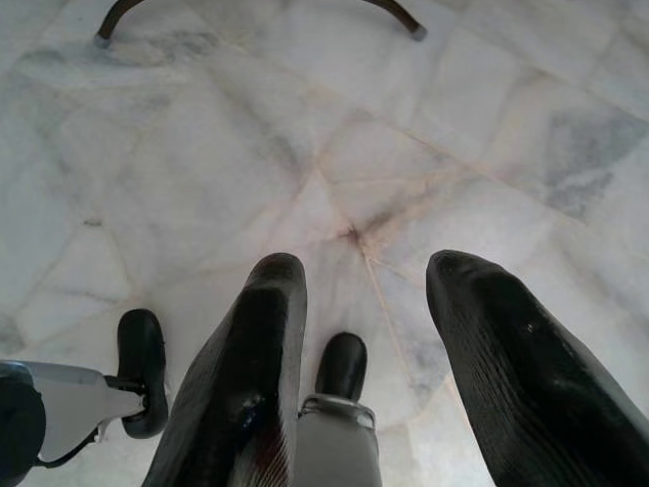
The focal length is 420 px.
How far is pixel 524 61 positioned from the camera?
819mm

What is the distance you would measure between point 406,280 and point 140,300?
0.450 meters

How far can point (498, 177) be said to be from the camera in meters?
0.739

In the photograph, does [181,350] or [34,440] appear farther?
[181,350]

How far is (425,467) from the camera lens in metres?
0.632

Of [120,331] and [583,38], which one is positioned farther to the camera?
[583,38]

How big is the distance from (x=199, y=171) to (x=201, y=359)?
2.386ft

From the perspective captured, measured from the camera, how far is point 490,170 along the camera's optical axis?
74.2 centimetres

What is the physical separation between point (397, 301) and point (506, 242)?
8.54 inches

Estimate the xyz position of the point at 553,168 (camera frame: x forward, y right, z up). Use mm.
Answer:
(746, 416, 137)

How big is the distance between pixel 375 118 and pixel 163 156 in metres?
0.397

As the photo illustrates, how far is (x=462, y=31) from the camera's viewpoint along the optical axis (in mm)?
829

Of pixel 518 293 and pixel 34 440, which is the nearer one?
pixel 518 293

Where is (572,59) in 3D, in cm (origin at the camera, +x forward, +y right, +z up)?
(83.0, 50.4, 37.3)

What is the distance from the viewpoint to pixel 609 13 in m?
0.869

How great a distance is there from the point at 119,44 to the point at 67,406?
0.733 meters

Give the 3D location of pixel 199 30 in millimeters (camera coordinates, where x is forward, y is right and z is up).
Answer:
(828, -255, 433)

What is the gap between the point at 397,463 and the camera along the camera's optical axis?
2.077 feet

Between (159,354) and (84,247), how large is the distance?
245mm

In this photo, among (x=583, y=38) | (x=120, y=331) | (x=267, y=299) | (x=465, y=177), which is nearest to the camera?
(x=267, y=299)

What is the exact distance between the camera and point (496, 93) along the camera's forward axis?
2.585ft

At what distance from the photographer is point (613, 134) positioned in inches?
30.34

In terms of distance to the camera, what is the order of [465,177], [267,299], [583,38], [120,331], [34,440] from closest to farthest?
1. [267,299]
2. [34,440]
3. [120,331]
4. [465,177]
5. [583,38]
